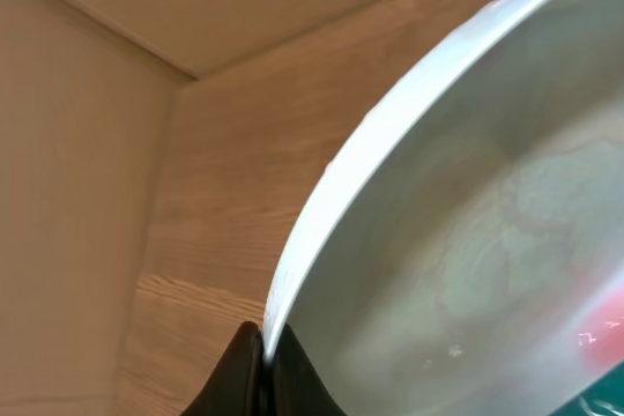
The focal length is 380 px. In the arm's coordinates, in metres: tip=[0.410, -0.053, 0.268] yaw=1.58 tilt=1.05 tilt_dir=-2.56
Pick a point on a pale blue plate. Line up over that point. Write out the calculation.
Pale blue plate: at (472, 232)
Where the gripper would land: (335, 344)
Error right in the image: about 0.037 m
Error up in the image: about 0.036 m
Image right, in the arm's axes = (cos(yaw), sin(yaw)) = (cos(1.58), sin(1.58)) = (-0.009, 1.000)
Image up, in the arm's axes = (-sin(yaw), cos(yaw)) = (-1.000, -0.009)
Move = error right * image right + error up * image up = 0.037 * (-0.009, 1.000) + 0.036 * (-1.000, -0.009) = (-0.036, 0.037) m
Goal = tip + move = (0.410, -0.053) + (-0.036, 0.037) = (0.374, -0.016) m
Length of the move = sqrt((-0.036)^2 + 0.037^2) = 0.052 m
Already lined up (within 0.02 m)? 0.052 >= 0.02, so no
